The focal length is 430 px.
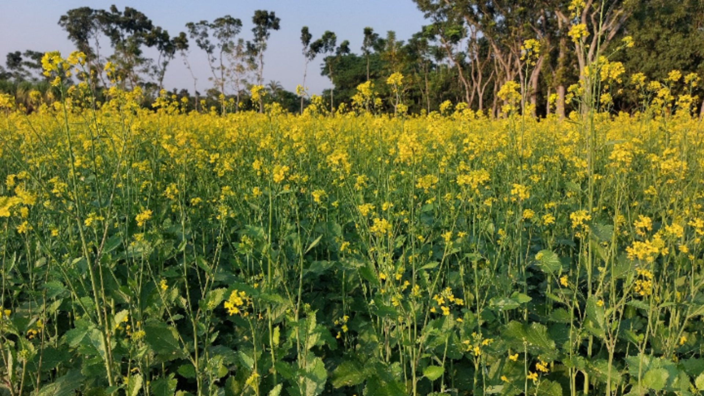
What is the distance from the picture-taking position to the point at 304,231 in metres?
2.79

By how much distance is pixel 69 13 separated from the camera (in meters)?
43.2

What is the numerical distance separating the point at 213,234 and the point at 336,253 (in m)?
0.85

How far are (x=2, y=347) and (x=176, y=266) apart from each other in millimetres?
974

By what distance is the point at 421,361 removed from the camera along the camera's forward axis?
1.73m

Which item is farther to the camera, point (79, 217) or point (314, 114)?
point (314, 114)

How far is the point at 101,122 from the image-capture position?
7.94ft

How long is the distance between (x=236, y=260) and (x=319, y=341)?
51 cm

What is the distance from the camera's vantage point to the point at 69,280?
1420 mm

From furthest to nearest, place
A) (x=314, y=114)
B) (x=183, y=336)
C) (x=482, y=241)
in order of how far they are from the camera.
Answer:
(x=314, y=114)
(x=482, y=241)
(x=183, y=336)

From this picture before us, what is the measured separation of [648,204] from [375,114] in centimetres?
257

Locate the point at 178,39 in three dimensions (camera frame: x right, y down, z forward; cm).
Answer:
(-1398, -1279, 3484)

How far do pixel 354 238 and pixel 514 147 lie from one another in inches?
64.8

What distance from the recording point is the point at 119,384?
5.47ft

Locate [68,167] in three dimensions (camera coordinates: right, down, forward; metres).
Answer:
(-1.87, -0.20, 2.86)

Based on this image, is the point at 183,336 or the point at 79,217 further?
the point at 183,336

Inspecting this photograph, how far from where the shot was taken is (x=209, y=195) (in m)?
3.24

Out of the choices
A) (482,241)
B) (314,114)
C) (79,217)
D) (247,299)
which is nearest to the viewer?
(79,217)

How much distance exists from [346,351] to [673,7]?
27256 millimetres

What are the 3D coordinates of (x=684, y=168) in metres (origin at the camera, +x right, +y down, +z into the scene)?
(1.91, -0.17, 2.48)

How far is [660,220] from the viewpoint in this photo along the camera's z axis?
3.57 meters

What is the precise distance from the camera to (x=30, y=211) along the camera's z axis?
94.7 inches
